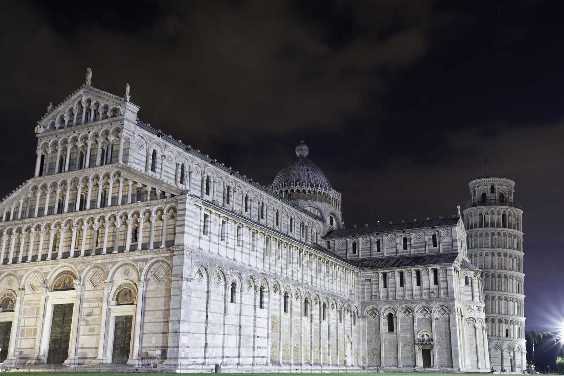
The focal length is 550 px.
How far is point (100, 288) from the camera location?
1819 inches

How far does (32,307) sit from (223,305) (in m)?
16.9

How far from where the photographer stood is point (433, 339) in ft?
227

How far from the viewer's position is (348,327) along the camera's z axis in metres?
71.5

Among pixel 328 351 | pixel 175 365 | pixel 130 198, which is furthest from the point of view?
pixel 328 351

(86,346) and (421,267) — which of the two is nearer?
(86,346)

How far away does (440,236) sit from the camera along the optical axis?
76573mm

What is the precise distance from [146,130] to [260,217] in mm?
19892

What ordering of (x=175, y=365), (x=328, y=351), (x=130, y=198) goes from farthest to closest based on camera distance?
(x=328, y=351), (x=130, y=198), (x=175, y=365)

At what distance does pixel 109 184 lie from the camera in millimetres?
48477

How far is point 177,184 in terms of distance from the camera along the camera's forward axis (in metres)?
54.3

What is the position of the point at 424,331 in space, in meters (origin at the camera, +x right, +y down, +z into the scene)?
(18.31, 18.36, 70.10)

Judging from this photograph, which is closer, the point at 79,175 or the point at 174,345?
the point at 174,345

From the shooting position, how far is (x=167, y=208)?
44.5 m

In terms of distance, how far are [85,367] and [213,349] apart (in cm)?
980

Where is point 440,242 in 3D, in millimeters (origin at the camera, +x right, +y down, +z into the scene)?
(22189, 7574, 76388)

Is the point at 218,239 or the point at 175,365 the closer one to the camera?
the point at 175,365

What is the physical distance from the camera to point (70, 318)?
46.9 meters

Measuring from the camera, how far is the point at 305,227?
79.5m

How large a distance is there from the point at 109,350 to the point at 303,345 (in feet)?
75.4

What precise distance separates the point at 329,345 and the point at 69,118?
38258mm

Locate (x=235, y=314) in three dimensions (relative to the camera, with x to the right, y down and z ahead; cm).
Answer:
(-403, 1094, 4805)

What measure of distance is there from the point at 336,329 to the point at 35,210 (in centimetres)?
3672
